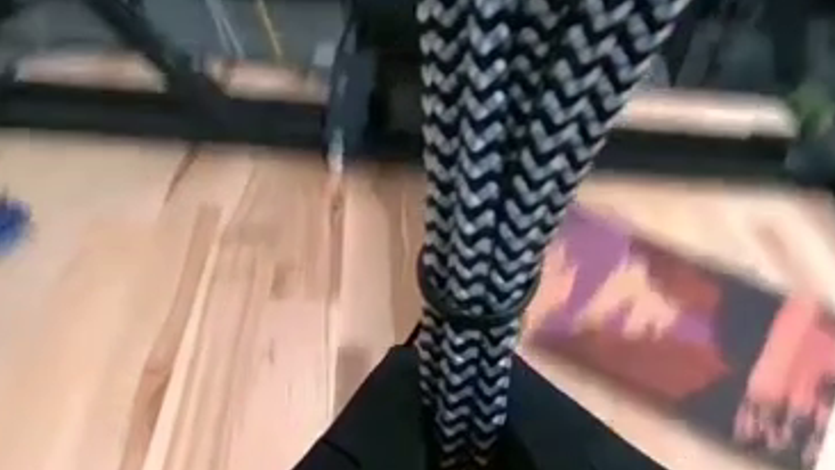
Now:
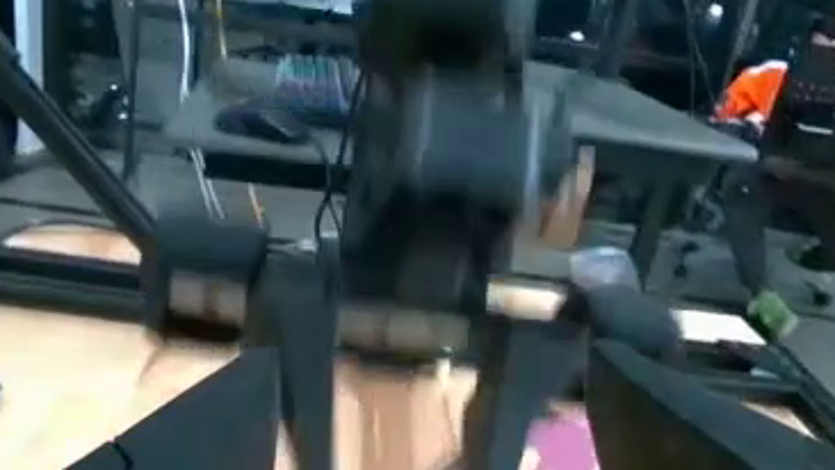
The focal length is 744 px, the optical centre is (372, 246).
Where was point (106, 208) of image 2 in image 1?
[114, 32]
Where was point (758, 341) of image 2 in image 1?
[793, 134]
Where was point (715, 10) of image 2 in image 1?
out of view
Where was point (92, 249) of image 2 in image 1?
[104, 73]
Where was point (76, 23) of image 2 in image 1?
out of view
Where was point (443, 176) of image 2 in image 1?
moved
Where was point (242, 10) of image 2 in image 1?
out of view
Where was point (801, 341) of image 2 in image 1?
out of view
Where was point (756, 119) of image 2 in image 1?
out of view
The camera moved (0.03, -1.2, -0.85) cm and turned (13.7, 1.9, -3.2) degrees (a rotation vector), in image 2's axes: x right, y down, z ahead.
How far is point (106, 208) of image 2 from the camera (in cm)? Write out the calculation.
Same point in image 1: (114, 32)
Lens distortion: small
With the camera's turn undone = (114, 32) rotated by (-13.7, -1.9, 3.2) degrees = (104, 200)
Parallax in y = 200 - 208 = -8 px, too small to triangulate
Depth by eye ≈ 57.6 cm
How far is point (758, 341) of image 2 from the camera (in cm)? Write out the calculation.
Same point in image 1: (793, 134)
Lens distortion: small
With the camera's turn undone = (793, 134) rotated by (-13.7, -1.9, 3.2) degrees = (760, 336)
Parallax in y = 336 - 341 = -5 px, too small to triangulate
Depth by eye ≈ 71.4 cm
